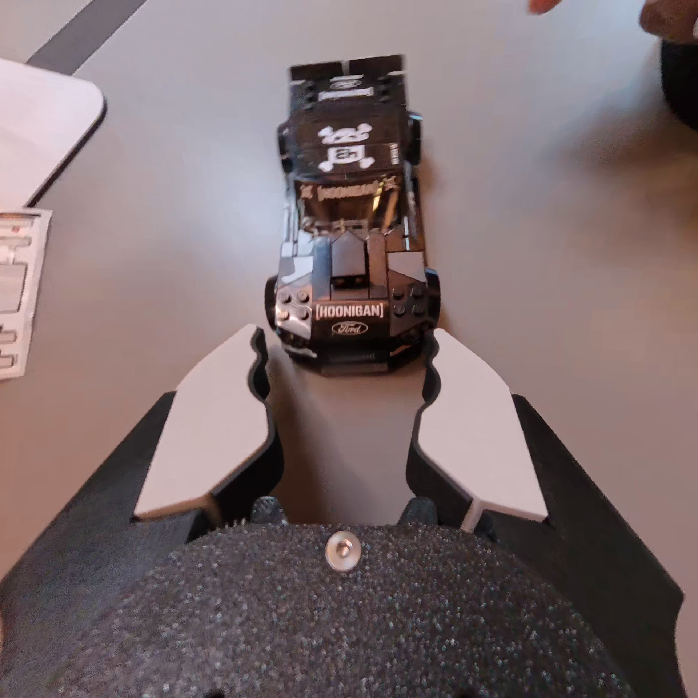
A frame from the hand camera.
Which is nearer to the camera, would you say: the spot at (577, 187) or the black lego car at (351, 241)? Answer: The nearer one is the black lego car at (351, 241).
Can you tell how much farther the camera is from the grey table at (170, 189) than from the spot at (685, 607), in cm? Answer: About 7.6 centimetres further away.
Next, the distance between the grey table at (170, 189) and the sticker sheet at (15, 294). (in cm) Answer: Looks like 10.5 centimetres.
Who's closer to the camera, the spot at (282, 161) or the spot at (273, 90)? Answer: The spot at (282, 161), I think.
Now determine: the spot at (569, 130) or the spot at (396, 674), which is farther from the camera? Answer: That would be the spot at (569, 130).
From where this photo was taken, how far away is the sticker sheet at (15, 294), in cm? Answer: 16.5 centimetres.
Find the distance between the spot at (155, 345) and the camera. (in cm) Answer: About 15.5 centimetres.
